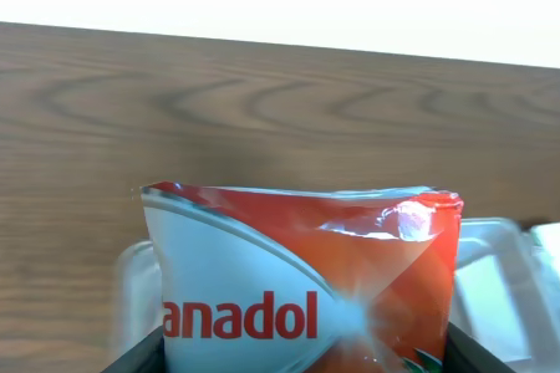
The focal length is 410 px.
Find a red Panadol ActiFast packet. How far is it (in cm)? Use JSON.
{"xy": [308, 274], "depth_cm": 7.8}
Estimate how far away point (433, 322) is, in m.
0.080
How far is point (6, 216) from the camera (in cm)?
33.6
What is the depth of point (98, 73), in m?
0.423
